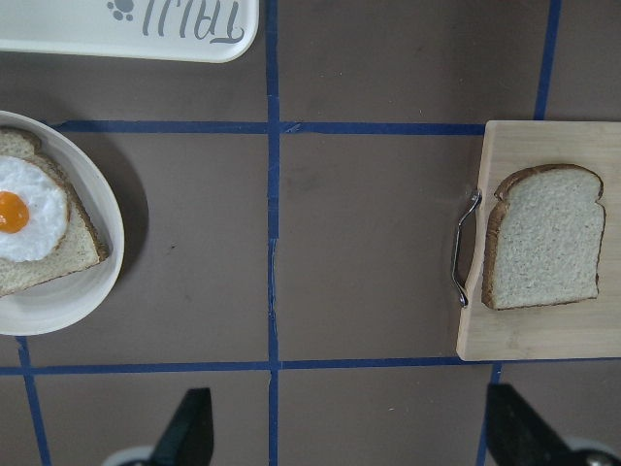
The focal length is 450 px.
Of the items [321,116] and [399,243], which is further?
[399,243]

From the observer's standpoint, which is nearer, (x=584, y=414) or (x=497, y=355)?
(x=497, y=355)

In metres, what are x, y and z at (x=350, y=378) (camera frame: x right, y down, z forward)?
(0.040, 0.151, 0.470)

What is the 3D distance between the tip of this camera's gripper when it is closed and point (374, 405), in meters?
0.349

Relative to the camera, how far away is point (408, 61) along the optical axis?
0.379m

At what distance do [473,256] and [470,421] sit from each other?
19.6cm

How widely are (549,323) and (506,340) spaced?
0.046 meters

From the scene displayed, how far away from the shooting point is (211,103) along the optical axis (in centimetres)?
38.0

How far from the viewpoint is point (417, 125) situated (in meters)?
0.396

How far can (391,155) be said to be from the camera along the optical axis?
40.2cm

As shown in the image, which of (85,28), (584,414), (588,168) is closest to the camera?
(85,28)

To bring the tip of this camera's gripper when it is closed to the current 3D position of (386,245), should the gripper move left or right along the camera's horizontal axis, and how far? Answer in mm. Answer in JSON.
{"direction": "right", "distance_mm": 58}

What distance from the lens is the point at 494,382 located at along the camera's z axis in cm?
48.1

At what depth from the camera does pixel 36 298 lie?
1.370ft

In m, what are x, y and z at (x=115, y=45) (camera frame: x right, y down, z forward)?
(-0.157, -0.150, 0.360)

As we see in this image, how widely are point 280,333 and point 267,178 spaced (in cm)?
15.6

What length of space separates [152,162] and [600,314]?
454 millimetres

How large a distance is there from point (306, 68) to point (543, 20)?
203 mm

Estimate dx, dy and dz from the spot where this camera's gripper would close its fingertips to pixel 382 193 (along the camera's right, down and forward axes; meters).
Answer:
(0.052, -0.094, 0.252)

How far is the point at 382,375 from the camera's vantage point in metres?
0.471

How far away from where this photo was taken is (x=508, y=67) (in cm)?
38.6

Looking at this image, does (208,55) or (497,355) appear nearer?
(208,55)

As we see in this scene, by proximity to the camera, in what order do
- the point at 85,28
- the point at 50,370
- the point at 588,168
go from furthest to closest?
the point at 50,370 → the point at 588,168 → the point at 85,28

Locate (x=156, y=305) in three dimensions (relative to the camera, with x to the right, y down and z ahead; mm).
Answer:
(-149, 69, 432)

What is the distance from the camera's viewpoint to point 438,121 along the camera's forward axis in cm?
39.6

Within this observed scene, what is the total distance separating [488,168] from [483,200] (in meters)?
0.029

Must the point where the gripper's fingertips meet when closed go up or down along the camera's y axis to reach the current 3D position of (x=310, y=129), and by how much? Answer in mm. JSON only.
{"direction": "up", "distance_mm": 147}
